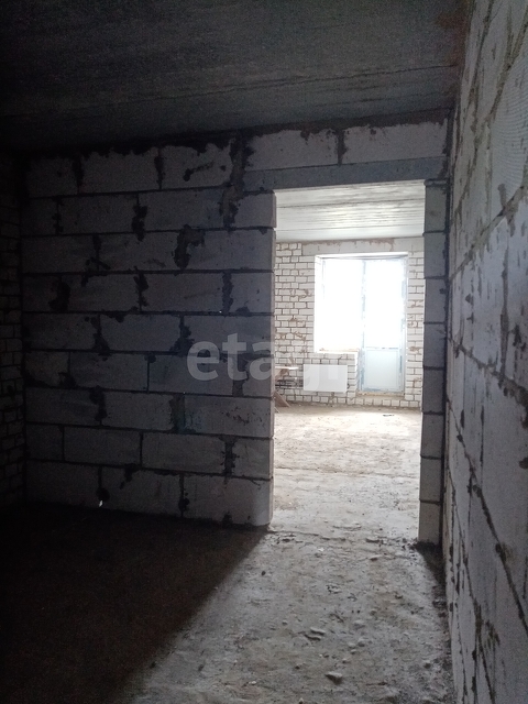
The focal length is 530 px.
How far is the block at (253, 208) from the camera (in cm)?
336.1
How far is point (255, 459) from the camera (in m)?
3.401
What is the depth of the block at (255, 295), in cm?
339.4
